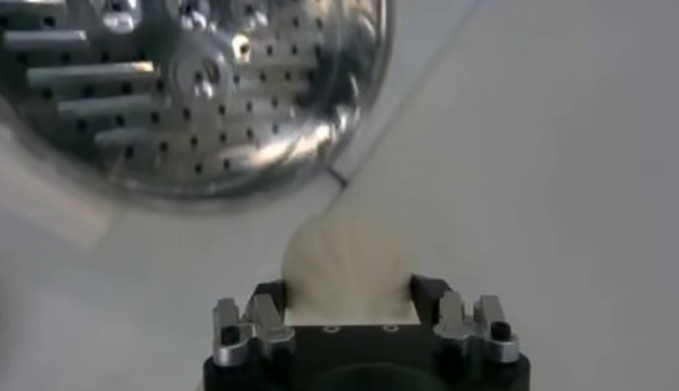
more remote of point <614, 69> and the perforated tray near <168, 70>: point <614, 69>
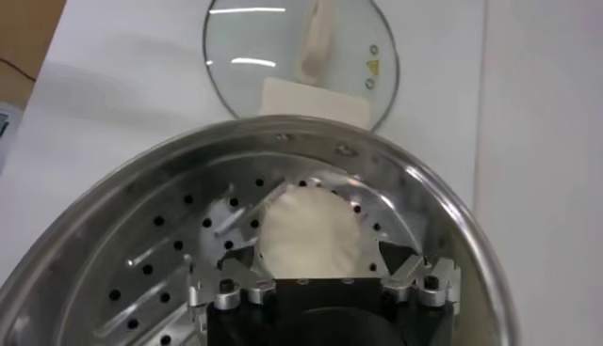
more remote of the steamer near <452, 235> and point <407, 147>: point <407, 147>
